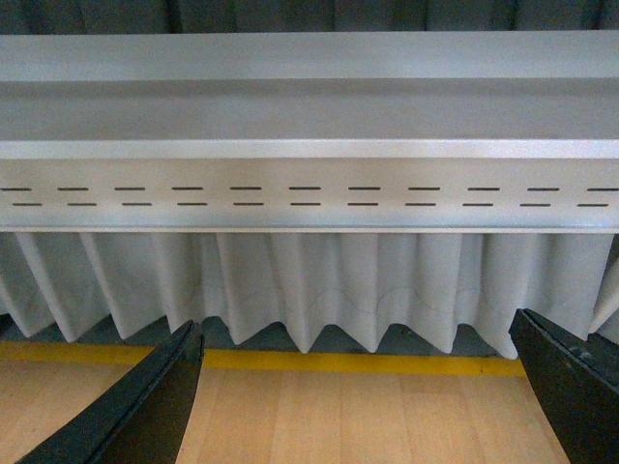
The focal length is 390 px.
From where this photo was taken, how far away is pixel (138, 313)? Approximately 32.1 inches.
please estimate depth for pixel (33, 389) Approximately 28.5 inches.
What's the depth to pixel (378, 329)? Approximately 31.4 inches.
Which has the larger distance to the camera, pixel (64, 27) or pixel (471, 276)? Pixel (471, 276).
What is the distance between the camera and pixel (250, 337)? Approximately 32.8 inches.
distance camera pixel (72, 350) Approximately 31.6 inches.
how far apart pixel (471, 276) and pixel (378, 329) Approximately 8.4 inches.
